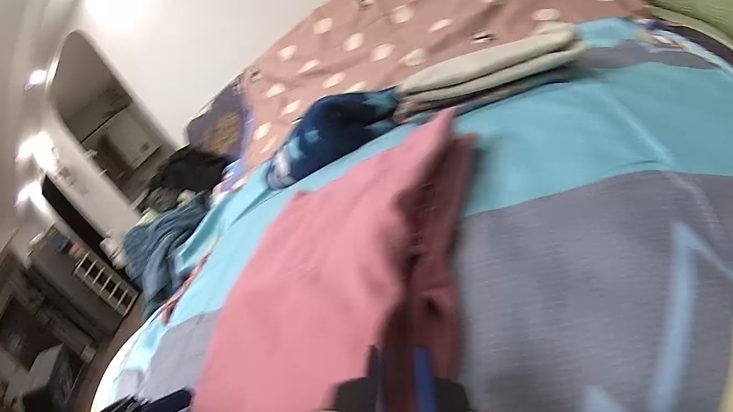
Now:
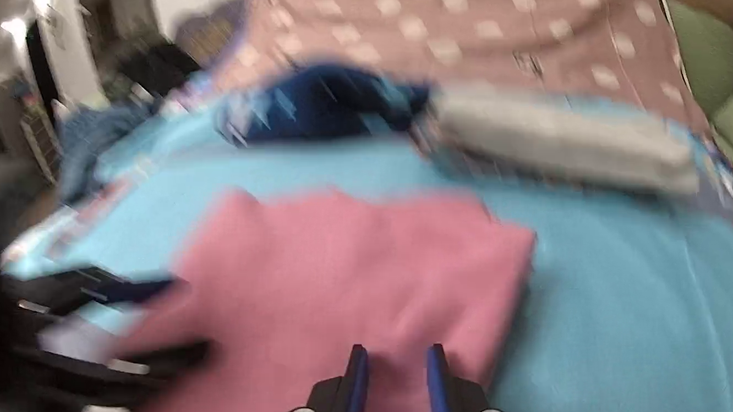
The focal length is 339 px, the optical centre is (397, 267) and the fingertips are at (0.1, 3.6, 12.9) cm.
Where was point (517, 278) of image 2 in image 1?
[466, 154]
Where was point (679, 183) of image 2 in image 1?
[574, 51]
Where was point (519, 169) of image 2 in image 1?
[466, 97]
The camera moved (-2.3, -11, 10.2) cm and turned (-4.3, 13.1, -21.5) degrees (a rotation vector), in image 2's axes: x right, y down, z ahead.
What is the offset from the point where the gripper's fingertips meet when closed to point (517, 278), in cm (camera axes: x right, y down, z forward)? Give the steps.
Same point in image 1: (466, 154)
Lens distortion: too large to triangulate
Estimated depth ~ 14.4 cm
Right of the camera ~ 5.3 cm
Down from the camera ~ 0.5 cm
Offset = (right, down, depth) - fingertips = (5.3, 0.5, 14.4) - (0.1, 3.6, 12.9) = (5.2, -3.1, 1.5) cm
Is that point where the fingertips would close? no
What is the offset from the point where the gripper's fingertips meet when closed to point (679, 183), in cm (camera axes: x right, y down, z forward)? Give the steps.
Same point in image 1: (574, 51)
Lens distortion: large, but it has little effect on this depth
With the camera's turn undone = (574, 51) rotated by (4.3, -13.1, 21.5) degrees = (555, 103)
Parallax in x = 555 - 679 = -124 px
Pixels from centre = 555 - 397 = 158 px
Depth = (focal length * move right - pixels from centre * move ahead) / parallax = (339 * (-2.3) - 158 * 10.2) / (-124) = (-779.7 - 1611.6) / (-124) = -2391.3 / (-124) = 19.3 cm
Right of the camera ~ 22.4 cm
Down from the camera ~ -6.7 cm
Offset = (right, down, depth) - fingertips = (22.4, -6.7, 19.3) - (0.1, 3.6, 12.9) = (22.3, -10.3, 6.4) cm
Is that point where the fingertips would close? no
